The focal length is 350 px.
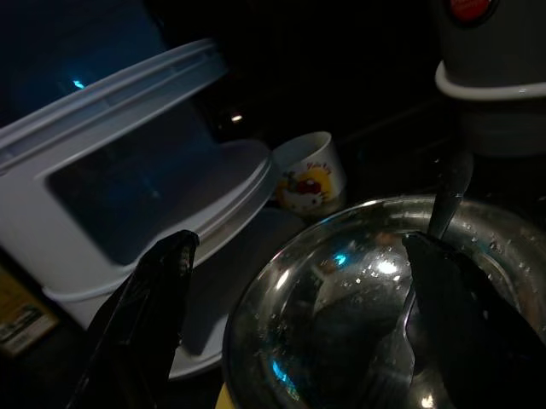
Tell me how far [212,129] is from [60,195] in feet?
0.79

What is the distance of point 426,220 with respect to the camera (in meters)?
0.22

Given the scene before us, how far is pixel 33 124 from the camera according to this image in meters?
0.20

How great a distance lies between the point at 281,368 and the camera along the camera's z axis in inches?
7.55

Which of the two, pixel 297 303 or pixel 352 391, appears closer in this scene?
pixel 352 391

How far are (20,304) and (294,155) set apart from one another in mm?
387

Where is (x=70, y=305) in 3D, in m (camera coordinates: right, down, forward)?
(-0.158, 0.081, 0.264)

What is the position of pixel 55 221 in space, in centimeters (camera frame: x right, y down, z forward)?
(-14.4, 1.4, 22.4)

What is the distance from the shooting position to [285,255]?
242 mm

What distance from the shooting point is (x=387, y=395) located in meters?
0.16

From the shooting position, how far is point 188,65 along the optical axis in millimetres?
229

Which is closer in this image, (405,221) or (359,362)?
(359,362)

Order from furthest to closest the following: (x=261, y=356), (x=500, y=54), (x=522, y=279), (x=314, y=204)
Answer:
(x=314, y=204) > (x=500, y=54) > (x=261, y=356) > (x=522, y=279)

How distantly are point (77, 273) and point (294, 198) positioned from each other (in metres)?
0.22

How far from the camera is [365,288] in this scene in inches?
8.56

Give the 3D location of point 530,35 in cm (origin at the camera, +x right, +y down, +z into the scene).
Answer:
(20.0, -12.9, 27.4)

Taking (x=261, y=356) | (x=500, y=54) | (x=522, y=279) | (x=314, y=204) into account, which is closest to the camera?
(x=522, y=279)

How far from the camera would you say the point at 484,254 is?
0.19 meters

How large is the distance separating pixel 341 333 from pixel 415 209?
0.305 feet

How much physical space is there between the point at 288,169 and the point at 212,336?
183 millimetres

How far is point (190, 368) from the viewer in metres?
0.27

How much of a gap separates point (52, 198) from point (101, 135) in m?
0.05

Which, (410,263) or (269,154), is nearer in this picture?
(410,263)
